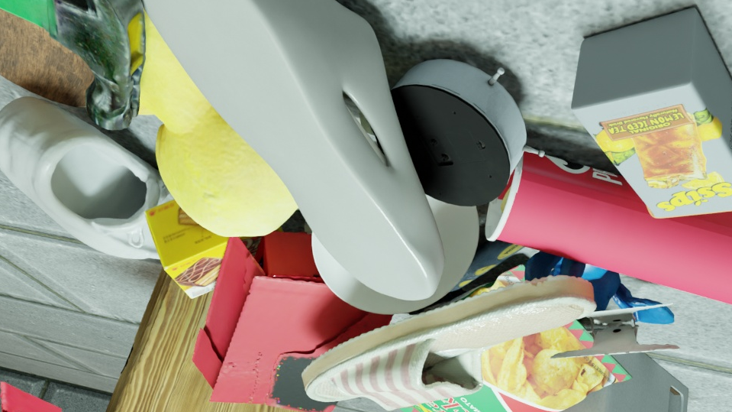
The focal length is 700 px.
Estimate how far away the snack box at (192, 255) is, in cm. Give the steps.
Opposite edges: (145, 212), (221, 264)
Actual size ≈ 8.4 cm
Size in the image = √((221 - 145)² + (264 - 212)²) = 92 px
Depth = focal length × actual size / size in the image = 700 × 8.4 / 92 = 63.9 cm
